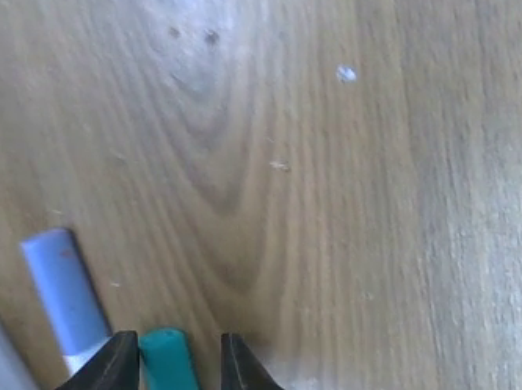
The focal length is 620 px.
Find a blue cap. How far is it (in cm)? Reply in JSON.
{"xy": [55, 265], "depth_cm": 15.0}
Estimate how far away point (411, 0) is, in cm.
12.7
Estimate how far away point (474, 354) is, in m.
0.148
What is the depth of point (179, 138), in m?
0.144
